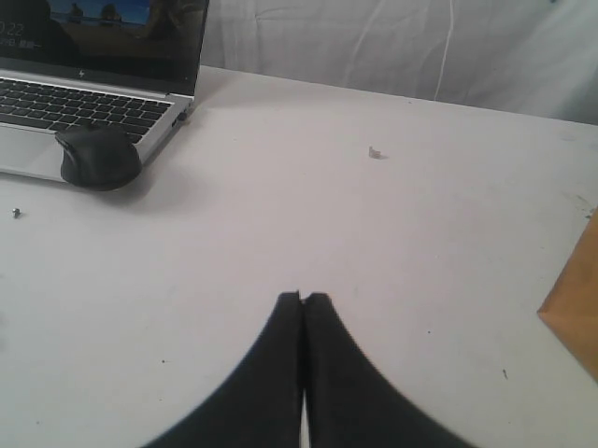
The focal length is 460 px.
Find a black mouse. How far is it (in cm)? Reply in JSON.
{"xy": [98, 157], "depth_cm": 40.8}
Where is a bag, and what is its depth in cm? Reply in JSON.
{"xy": [575, 309], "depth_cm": 32.8}
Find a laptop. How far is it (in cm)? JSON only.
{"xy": [89, 89], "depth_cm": 56.3}
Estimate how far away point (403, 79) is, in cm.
75.0
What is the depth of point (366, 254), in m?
0.398
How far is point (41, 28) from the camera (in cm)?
57.1
